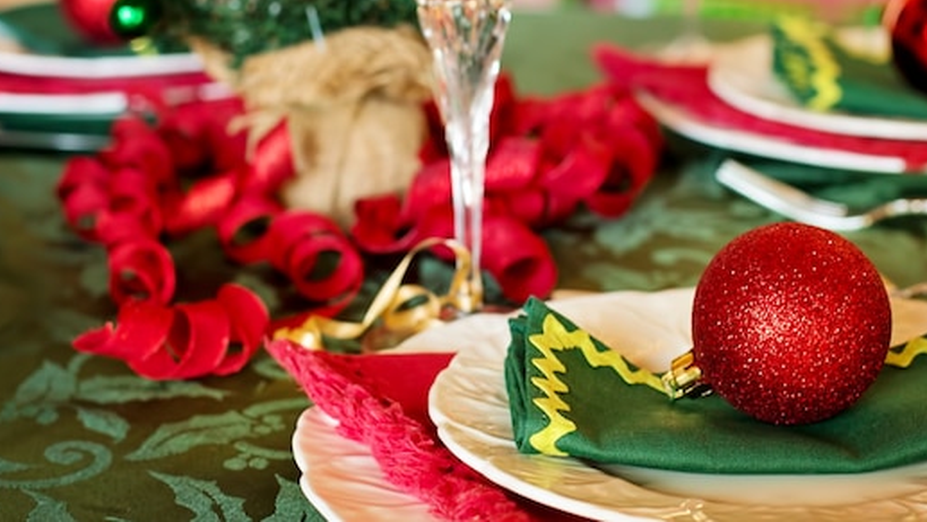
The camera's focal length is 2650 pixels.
camera depth of the green cloth napkin at x=866, y=435 (cm) ... 85.0
line length the green cloth napkin at x=866, y=435 to the red curled ribbon at x=309, y=244 (cm) ... 28.8
the red curled ribbon at x=309, y=244 distance from lens (cm) ... 105.3
